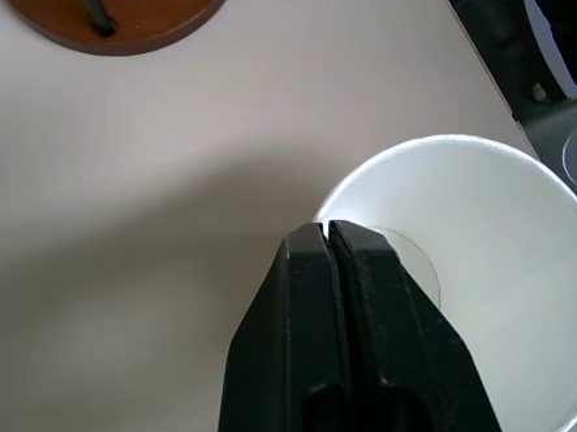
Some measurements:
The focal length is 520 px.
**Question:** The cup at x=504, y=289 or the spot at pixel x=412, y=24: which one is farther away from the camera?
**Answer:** spot at pixel x=412, y=24

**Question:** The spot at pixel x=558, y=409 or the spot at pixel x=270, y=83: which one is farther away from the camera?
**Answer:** spot at pixel x=270, y=83

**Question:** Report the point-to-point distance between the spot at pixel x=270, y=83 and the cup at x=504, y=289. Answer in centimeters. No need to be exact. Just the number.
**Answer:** 12

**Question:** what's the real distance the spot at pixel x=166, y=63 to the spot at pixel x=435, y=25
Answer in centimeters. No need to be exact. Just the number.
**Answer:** 12

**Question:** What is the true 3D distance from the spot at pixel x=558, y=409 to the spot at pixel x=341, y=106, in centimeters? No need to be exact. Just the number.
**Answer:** 14

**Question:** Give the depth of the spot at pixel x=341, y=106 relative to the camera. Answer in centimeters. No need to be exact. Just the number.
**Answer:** 21

